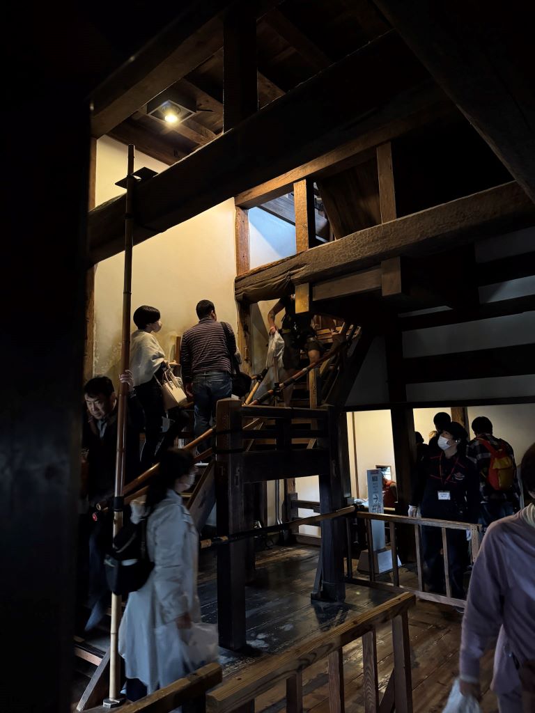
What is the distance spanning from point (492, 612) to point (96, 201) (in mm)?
6071

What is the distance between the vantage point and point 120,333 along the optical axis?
609cm

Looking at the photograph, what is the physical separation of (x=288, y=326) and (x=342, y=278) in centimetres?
190

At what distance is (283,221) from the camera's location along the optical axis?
955 centimetres

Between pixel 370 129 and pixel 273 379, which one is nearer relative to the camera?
pixel 370 129

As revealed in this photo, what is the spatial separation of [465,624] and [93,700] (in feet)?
10.2

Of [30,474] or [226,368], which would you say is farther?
[226,368]

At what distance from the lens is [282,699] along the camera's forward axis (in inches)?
140

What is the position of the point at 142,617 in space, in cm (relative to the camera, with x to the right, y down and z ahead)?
(-72, 150, 267)

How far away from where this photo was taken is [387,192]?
5152 mm

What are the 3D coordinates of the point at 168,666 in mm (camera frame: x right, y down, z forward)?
(-552, 1735, 2609)

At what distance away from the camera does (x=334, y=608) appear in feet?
16.5

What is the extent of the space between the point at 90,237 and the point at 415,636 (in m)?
4.83

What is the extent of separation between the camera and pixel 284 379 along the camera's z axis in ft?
22.2

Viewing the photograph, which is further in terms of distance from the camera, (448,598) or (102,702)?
(448,598)

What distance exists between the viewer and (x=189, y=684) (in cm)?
160

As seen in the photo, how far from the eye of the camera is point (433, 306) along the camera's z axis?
719 centimetres

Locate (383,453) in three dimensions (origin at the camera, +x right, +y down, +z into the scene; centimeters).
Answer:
(257, 215, 1031)

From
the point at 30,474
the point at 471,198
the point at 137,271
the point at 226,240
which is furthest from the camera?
the point at 226,240

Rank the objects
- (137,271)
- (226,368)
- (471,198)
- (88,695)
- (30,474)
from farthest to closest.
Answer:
(137,271) > (226,368) > (471,198) > (88,695) > (30,474)

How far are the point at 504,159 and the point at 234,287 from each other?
579 cm

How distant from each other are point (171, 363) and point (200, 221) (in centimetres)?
240

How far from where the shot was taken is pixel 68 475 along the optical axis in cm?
57
